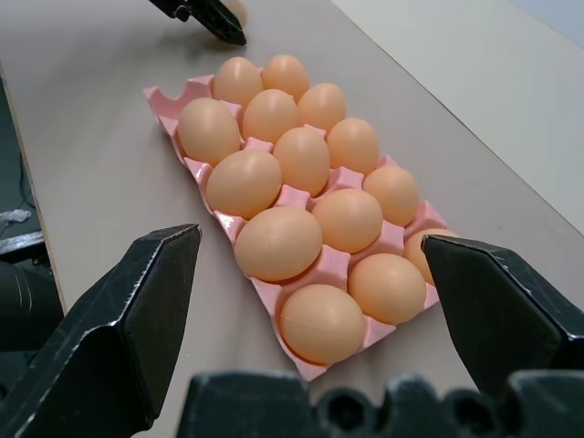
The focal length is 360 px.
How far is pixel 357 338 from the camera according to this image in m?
0.170

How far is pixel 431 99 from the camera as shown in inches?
15.27

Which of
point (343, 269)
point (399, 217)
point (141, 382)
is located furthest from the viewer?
point (399, 217)

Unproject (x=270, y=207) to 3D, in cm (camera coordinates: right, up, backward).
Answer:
(-1.0, 0.7, -21.7)

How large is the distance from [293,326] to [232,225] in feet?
0.211

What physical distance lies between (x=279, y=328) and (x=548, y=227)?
9.90 inches

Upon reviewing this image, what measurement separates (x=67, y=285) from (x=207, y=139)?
0.116 m

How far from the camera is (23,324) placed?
15.88 inches

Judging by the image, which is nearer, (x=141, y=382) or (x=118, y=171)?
(x=141, y=382)

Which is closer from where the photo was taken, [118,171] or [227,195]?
[227,195]

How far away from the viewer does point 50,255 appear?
0.207 meters

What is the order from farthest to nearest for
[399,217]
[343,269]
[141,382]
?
[399,217] > [343,269] > [141,382]

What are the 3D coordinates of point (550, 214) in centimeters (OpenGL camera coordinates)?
(22.4, 0.3, -30.5)

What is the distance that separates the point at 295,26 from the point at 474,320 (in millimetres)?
440

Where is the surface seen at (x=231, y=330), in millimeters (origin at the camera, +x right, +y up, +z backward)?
(-31, -62, -200)

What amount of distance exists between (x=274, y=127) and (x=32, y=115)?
187mm

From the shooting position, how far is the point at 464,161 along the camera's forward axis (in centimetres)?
33.2

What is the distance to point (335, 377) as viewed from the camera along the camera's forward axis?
19.5 centimetres

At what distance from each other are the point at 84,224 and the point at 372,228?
0.578 ft

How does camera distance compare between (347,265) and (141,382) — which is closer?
(141,382)

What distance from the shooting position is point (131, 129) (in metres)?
0.280

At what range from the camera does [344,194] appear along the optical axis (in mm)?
212

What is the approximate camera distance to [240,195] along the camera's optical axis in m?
0.205
